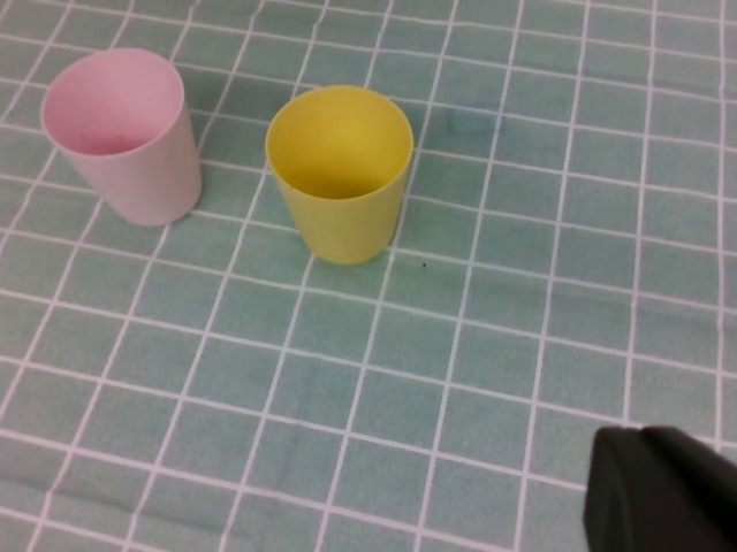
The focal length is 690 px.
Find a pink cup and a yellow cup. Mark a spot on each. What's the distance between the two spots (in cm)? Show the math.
Pink cup: pixel (122, 132), depth ≈ 43.9 cm
Yellow cup: pixel (341, 174), depth ≈ 43.6 cm
Gap in the image plane ≈ 13.9 cm
Depth gap = 43.9 − 43.6 = 0.3 cm
Total distance = √(gap in the image plane² + depth gap²) = √(13.9² + 0.3²) = 13.9 cm
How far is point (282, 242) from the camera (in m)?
0.441
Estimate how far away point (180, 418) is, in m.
0.390
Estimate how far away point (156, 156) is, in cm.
38.6
